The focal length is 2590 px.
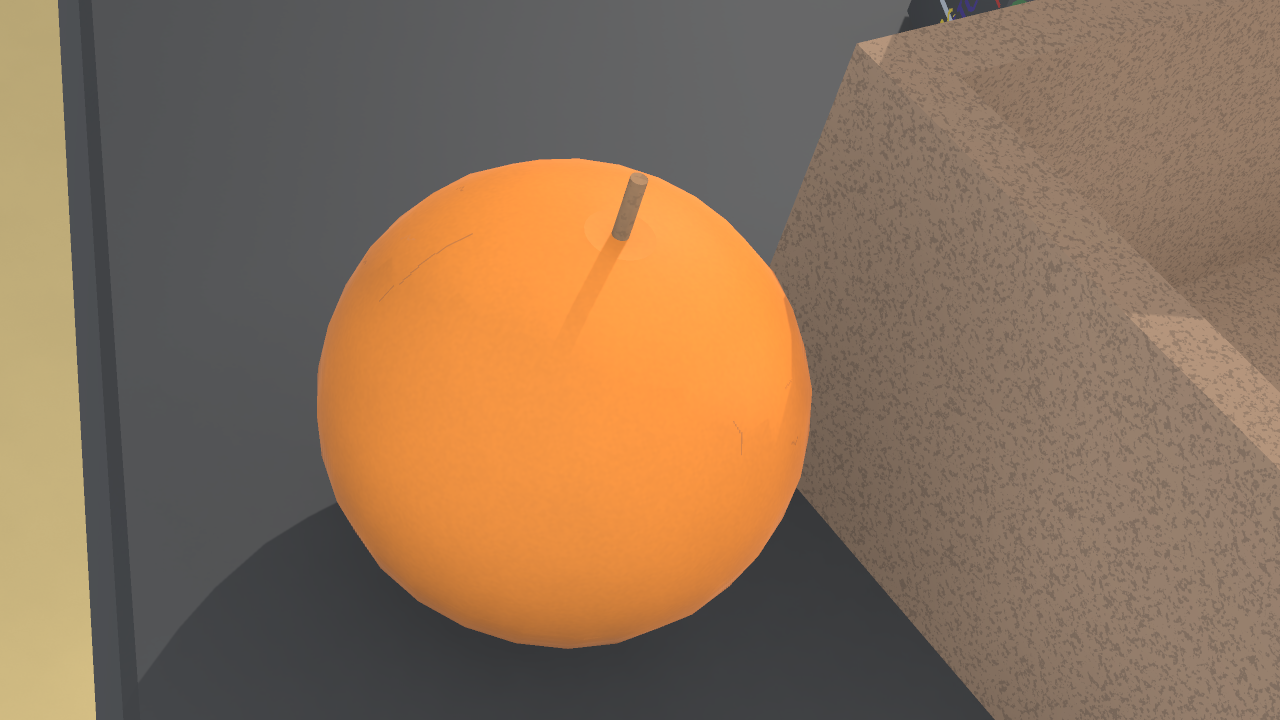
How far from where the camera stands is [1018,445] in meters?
0.38

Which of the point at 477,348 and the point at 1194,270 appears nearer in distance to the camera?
the point at 477,348

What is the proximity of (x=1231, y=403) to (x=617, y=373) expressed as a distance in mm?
82

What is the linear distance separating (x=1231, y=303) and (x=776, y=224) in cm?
8.7

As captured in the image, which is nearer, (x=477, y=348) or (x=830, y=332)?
(x=477, y=348)

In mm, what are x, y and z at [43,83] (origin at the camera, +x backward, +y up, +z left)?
(-1393, 149, 321)

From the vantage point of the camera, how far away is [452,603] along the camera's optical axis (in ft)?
1.17

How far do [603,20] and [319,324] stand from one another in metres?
0.11

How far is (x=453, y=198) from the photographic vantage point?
14.18 inches

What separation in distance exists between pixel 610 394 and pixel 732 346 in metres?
0.02

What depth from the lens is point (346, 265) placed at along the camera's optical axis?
1.414 feet

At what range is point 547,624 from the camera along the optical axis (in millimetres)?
355

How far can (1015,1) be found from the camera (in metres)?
0.48

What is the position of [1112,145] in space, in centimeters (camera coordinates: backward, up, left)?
(-42.6, 3.5, -7.8)

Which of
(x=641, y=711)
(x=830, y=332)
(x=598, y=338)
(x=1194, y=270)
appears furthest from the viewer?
(x=1194, y=270)

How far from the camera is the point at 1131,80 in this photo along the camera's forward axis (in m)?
0.41

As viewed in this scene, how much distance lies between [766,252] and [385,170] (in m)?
0.07

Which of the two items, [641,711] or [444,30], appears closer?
[641,711]

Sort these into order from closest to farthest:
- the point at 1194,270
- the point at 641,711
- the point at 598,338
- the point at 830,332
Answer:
1. the point at 598,338
2. the point at 641,711
3. the point at 830,332
4. the point at 1194,270

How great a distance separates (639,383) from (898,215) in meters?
0.06

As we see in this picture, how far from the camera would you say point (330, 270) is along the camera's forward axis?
429mm

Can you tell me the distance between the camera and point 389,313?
350mm

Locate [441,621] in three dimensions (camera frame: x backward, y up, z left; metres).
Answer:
(-0.381, -0.039, 0.029)
